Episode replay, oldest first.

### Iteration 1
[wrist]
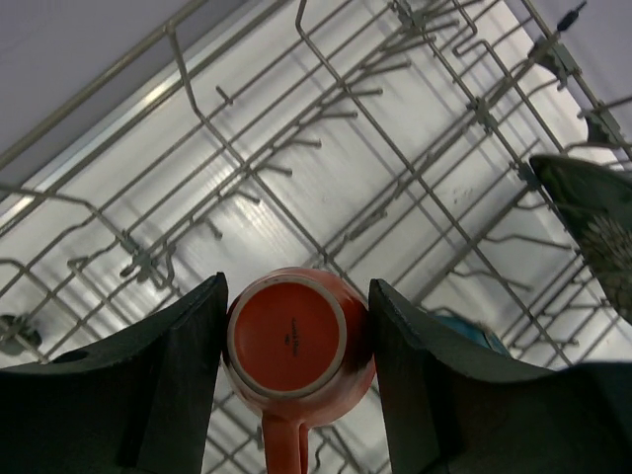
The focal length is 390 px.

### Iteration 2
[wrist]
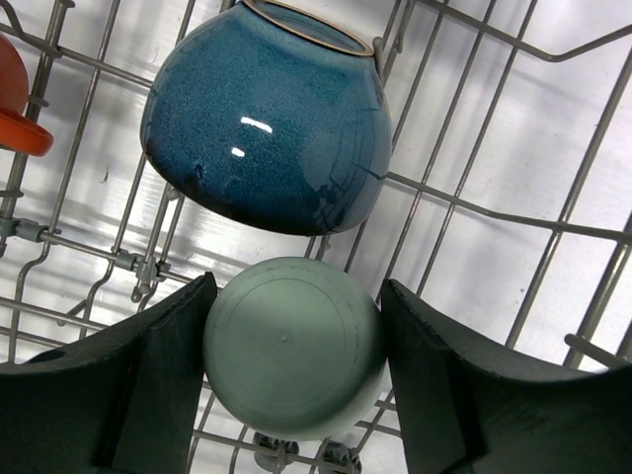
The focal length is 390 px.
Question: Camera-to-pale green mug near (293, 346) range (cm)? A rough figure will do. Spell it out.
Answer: twelve centimetres

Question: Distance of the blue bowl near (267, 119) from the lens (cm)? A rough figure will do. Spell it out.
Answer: fourteen centimetres

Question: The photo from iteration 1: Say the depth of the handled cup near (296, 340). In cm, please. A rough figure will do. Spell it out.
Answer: twelve centimetres

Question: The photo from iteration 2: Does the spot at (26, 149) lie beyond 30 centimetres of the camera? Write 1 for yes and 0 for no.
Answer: 0

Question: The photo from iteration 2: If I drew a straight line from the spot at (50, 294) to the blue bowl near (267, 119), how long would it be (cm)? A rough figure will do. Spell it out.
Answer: twenty-four centimetres

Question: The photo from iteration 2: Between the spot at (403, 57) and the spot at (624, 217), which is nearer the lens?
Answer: the spot at (403, 57)

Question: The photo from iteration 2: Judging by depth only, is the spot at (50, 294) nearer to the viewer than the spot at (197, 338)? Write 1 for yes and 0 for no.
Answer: 0

